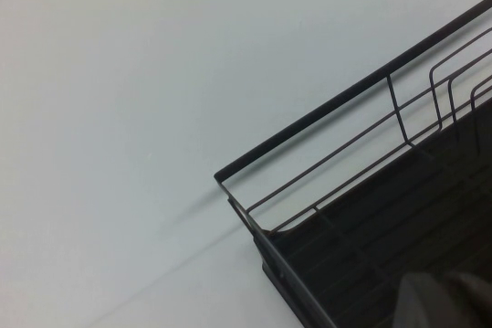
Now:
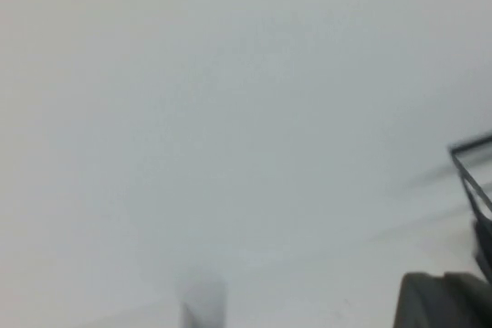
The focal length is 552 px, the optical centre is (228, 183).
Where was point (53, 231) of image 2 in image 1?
out of view
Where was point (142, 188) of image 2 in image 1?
out of view
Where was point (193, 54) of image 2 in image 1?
out of view
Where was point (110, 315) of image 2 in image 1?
out of view
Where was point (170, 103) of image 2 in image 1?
out of view
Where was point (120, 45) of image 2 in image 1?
out of view
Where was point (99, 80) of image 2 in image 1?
out of view
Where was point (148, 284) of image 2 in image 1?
out of view
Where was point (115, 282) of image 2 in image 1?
out of view
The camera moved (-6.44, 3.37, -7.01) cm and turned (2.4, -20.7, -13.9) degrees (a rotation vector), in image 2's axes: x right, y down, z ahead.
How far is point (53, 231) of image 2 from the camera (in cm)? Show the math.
Match in image 1: out of view, so can't triangulate
Depth ≈ 73.6 cm
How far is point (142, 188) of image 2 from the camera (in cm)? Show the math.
Match in image 1: out of view, so can't triangulate
Depth ≈ 71.0 cm
